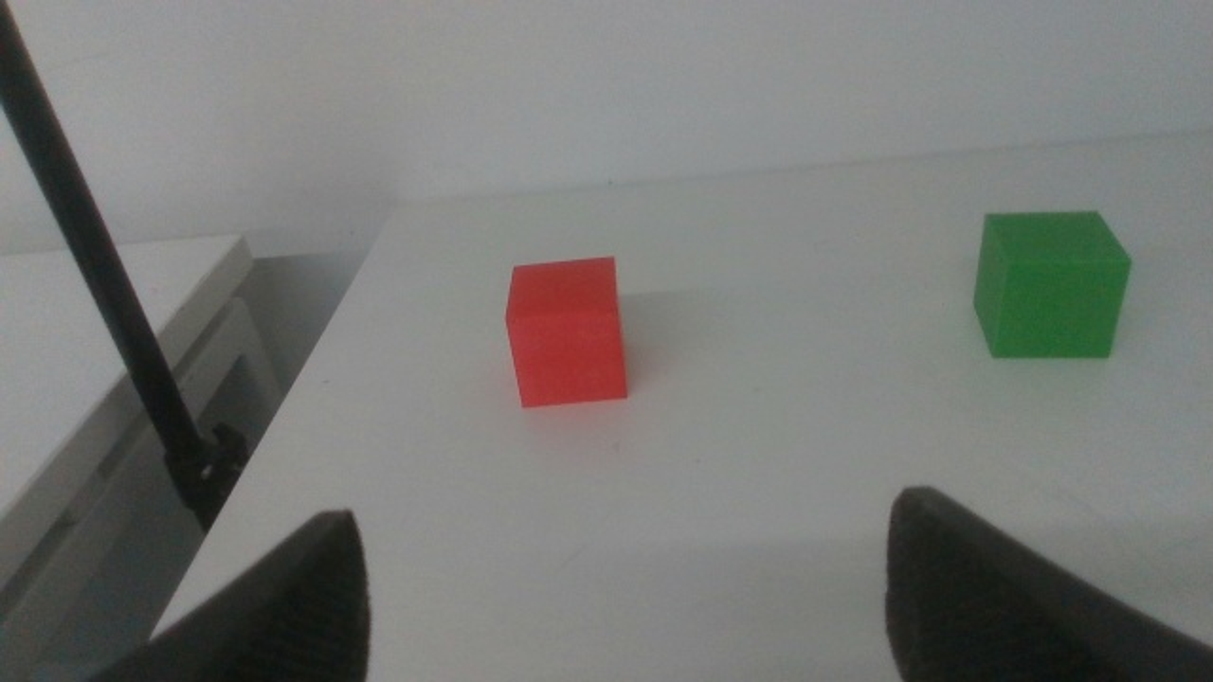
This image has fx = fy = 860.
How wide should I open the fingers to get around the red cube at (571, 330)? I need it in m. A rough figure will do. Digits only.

0.05

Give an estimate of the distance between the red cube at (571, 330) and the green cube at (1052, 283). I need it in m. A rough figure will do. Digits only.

0.22

